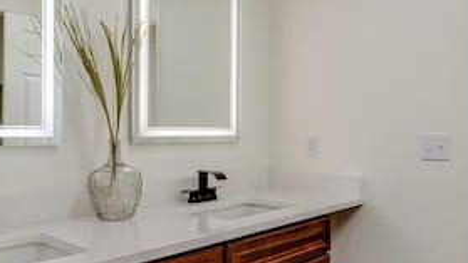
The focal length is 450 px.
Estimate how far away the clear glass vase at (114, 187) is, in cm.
157.7
